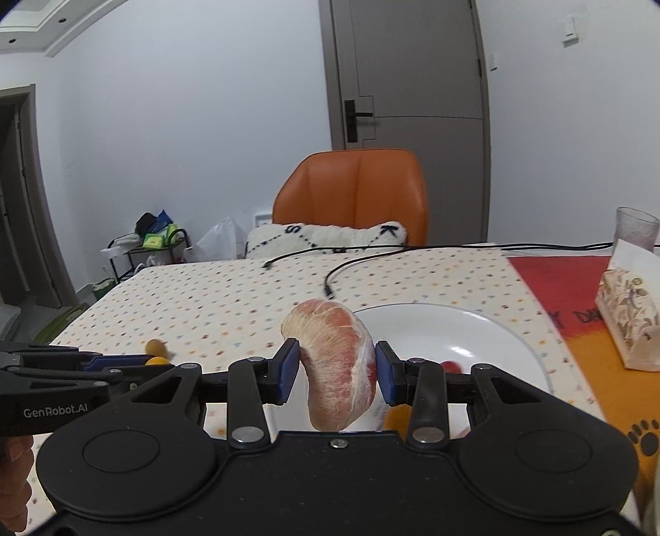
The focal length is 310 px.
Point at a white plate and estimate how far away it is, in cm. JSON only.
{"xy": [432, 332], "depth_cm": 28.0}
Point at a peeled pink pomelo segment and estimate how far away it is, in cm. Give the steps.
Position in the image: (338, 356)
Edges: (305, 371), (374, 348)
Size in pixels = √((374 − 305)² + (371 − 348)²) = 73 px
True size ≈ 3.0 cm
Distance = focal length × true size ÷ size in pixels = 310 × 3.0 ÷ 73 = 12.7 cm
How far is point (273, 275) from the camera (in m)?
0.486
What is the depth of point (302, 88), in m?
1.461
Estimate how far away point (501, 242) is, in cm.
148.1
